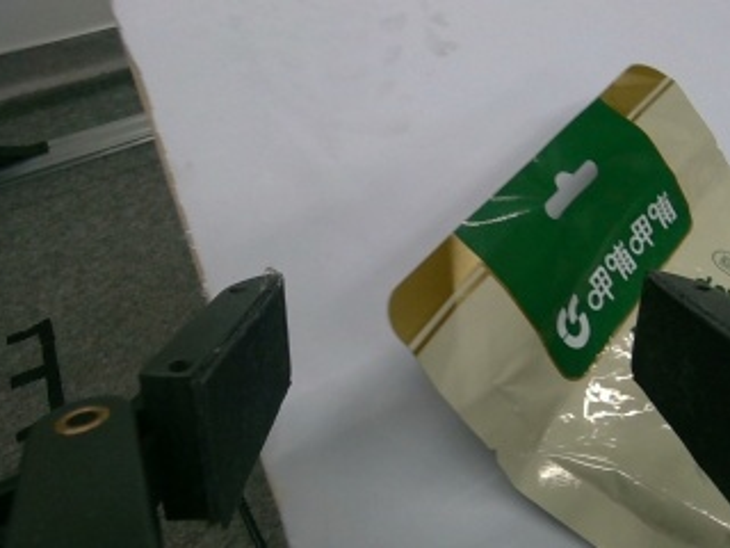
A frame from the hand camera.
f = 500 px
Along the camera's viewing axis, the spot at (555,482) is 4 inches out.
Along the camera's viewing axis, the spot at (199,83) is 8 inches out.
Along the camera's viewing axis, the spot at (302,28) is 9 inches out.
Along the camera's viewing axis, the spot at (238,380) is 3 inches out.
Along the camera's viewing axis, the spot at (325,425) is 5 inches out.
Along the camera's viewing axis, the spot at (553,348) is 5 inches out.
